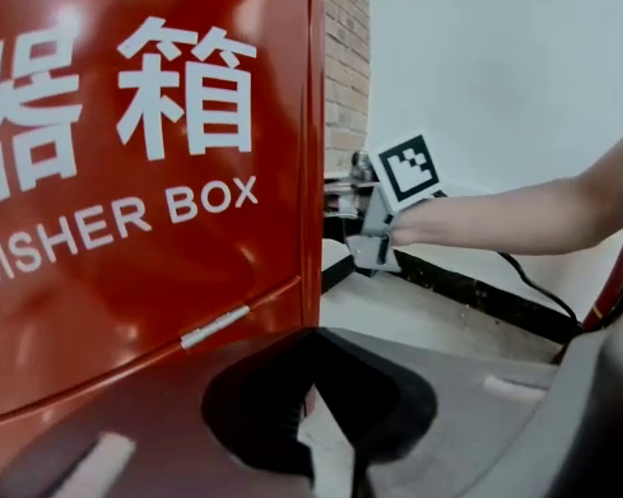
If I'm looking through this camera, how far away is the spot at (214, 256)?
7.6 centimeters
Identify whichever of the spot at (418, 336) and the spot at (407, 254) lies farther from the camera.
the spot at (407, 254)
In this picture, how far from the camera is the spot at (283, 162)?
8.4 centimeters
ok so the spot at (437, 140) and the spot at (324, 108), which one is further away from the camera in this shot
the spot at (437, 140)
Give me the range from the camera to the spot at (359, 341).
8.6 centimeters
